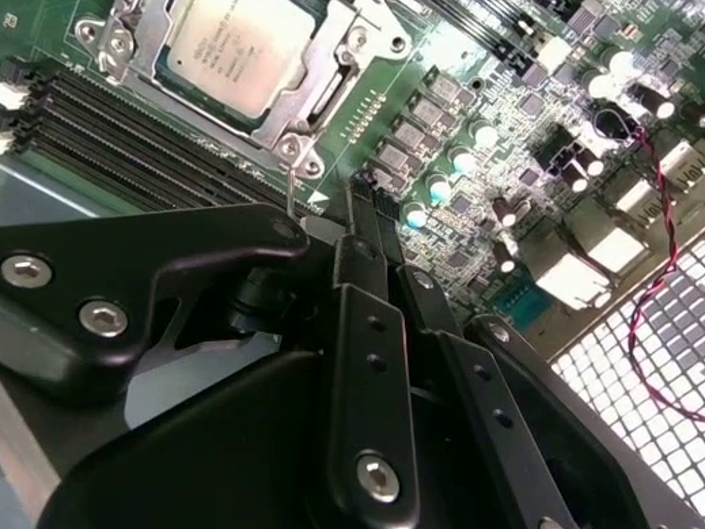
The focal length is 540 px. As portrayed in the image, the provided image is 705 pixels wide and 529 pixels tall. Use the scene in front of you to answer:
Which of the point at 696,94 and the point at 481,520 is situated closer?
the point at 481,520

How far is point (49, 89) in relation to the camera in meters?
0.186

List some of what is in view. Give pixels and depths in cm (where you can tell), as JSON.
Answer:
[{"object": "perforated grille", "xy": [663, 328], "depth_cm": 18.3}, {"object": "cpu cover", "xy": [342, 56], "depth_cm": 18.5}, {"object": "red-black wire", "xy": [670, 233]}]

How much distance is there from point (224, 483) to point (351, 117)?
0.160m

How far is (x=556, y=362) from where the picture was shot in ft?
0.715

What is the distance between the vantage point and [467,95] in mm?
195

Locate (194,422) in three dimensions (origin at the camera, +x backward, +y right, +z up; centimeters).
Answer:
(-6.8, -2.0, -2.0)

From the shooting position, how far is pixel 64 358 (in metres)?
0.064

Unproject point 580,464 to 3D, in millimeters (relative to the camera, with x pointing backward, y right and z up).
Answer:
(-96, 39, -34)

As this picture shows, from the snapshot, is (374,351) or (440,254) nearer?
(374,351)

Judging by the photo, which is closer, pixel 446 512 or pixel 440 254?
pixel 446 512

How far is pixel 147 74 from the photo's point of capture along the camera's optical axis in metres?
0.183

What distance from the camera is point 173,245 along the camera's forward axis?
0.292 feet

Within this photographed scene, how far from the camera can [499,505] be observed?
0.233ft

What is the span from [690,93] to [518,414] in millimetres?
166

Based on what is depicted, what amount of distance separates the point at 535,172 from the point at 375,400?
16.2 cm

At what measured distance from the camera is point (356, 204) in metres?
0.147
